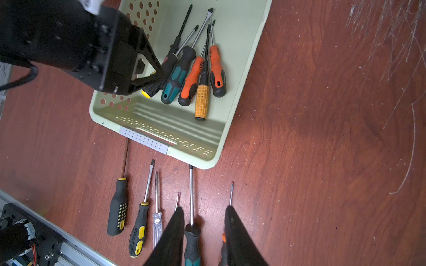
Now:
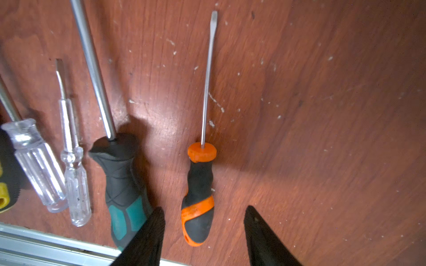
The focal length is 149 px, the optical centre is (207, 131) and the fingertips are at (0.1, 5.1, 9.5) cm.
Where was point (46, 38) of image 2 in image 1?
[176, 185]
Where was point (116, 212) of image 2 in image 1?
[189, 263]
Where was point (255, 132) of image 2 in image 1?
[253, 229]
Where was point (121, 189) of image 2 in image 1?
[193, 251]
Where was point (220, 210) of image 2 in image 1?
out of view
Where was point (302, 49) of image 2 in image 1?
[266, 196]
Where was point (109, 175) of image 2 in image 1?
[189, 243]
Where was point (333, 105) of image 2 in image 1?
[286, 221]
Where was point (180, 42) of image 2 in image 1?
[221, 190]
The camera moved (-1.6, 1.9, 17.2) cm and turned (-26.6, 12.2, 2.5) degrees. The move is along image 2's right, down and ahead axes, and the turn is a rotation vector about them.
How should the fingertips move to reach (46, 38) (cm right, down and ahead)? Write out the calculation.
Same point in image 1: (176, 185)
Lens distortion: small
With the camera's turn undone = (176, 185) rotated by (26.6, -12.2, -2.5) degrees = (144, 116)
Parallax in x = 144 - 46 = 98 px
Pixels from centre = 144 - 207 = -63 px
Depth = (focal length * move right - pixels from centre * move ahead) / parallax = (149 * (-1.6) - (-63) * 17.2) / 98 = (-238.4 - (-1083.6)) / 98 = 845.2 / 98 = 8.6 cm
Right of the camera: about -9.3 cm
Down from the camera: about -5.0 cm
From the fingertips = (right, down, depth) - fingertips = (-9.3, -5.0, 8.6) - (0.1, 5.1, 9.5) = (-9.4, -10.1, -0.9) cm
Would closing now pinch that exact spot? no
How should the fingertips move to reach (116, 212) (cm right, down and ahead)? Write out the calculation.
Same point in image 1: (189, 263)
Lens distortion: small, but non-square pixels can throw off triangulation
Depth: about 10.2 cm
Right of the camera: about -6.2 cm
Down from the camera: about 5.2 cm
From the fingertips = (right, down, depth) - fingertips = (-6.2, 5.2, 10.2) - (0.1, 5.1, 9.5) = (-6.3, 0.1, 0.7) cm
Would closing now pinch that exact spot? no
